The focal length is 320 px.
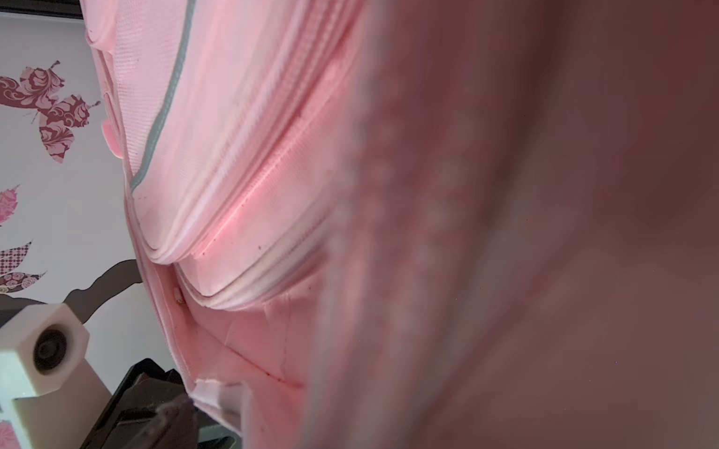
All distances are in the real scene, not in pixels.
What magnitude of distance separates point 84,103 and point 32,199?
0.670 ft

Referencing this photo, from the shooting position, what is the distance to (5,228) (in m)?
0.501

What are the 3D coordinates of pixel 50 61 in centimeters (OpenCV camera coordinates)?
(-60.7, -29.9, 56.6)

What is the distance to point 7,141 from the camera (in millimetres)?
514

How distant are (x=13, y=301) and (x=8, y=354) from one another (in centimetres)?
60.8

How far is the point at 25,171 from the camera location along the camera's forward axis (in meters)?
0.527

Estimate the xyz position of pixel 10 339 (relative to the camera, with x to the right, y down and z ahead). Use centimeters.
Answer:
(-15.7, 4.8, 12.4)

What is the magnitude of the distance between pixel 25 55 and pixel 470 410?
876mm

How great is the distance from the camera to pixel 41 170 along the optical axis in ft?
1.775

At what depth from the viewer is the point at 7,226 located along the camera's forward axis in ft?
1.651

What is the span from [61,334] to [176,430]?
0.125 m

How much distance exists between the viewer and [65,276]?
0.550 m

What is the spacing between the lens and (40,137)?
0.544m

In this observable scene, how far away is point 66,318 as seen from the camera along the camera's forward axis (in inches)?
5.72

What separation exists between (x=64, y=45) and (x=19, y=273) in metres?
0.427

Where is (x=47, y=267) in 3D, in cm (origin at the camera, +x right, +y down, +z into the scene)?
(-59.0, 7.6, 53.4)

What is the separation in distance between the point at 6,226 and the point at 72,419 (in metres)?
0.598

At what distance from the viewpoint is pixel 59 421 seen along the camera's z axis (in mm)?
147
